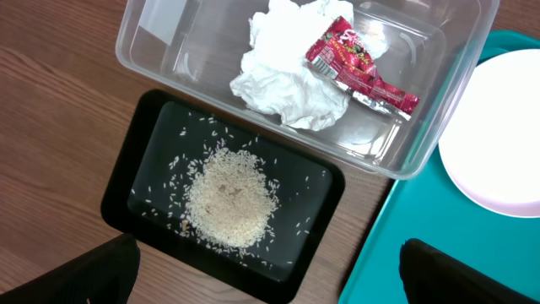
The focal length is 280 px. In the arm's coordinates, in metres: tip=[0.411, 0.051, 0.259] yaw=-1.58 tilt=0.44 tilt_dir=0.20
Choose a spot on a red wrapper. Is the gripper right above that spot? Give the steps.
Red wrapper: at (338, 56)
Going straight down, the gripper lands at: (290, 174)
Offset right in the image: about 0.055 m
Offset up in the image: about 0.141 m
Image right, in the arm's axes = (cos(yaw), sin(yaw)) = (cos(-1.58), sin(-1.58)) = (-0.009, -1.000)
Image up, in the arm's axes = (-sin(yaw), cos(yaw)) = (1.000, -0.009)
Move = offset right * image right + offset up * image up = 0.055 * (-0.009, -1.000) + 0.141 * (1.000, -0.009) = (0.141, -0.056) m
Goal = tip + move = (0.411, 0.051) + (0.141, -0.056) = (0.552, -0.005) m
Distance to move = sqrt(0.141^2 + (-0.056)^2) = 0.152 m
Lined up (within 0.02 m)? 0.152 >= 0.02, so no
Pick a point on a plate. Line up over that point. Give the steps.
Plate: at (490, 139)
Going straight down, the gripper lands at: (290, 174)
Offset right in the image: about 0.239 m
Offset up in the image: about 0.047 m
Image right, in the arm's axes = (cos(yaw), sin(yaw)) = (cos(-1.58), sin(-1.58)) = (-0.009, -1.000)
Image up, in the arm's axes = (-sin(yaw), cos(yaw)) = (1.000, -0.009)
Move = offset right * image right + offset up * image up = 0.239 * (-0.009, -1.000) + 0.047 * (1.000, -0.009) = (0.045, -0.239) m
Goal = tip + move = (0.411, 0.051) + (0.045, -0.239) = (0.456, -0.188) m
Distance to move = sqrt(0.045^2 + (-0.239)^2) = 0.243 m
Lined up to begin with (within 0.02 m)? 0.243 >= 0.02, so no
